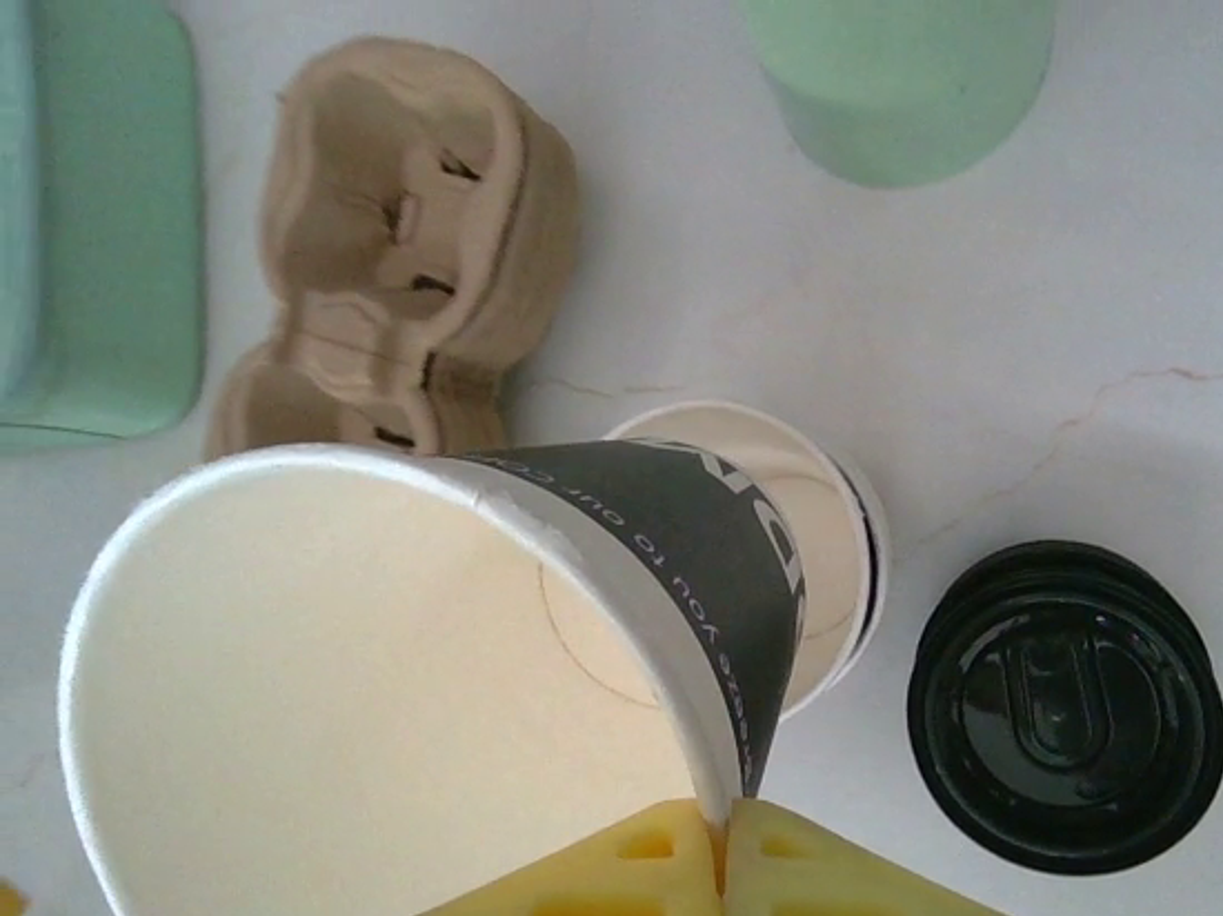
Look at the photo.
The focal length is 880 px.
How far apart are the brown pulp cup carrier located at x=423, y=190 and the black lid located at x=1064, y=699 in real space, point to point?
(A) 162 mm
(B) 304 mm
(B) 304 mm
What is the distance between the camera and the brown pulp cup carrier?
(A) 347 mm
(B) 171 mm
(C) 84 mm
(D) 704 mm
(A) 347 mm
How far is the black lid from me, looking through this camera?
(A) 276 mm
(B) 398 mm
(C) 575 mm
(A) 276 mm
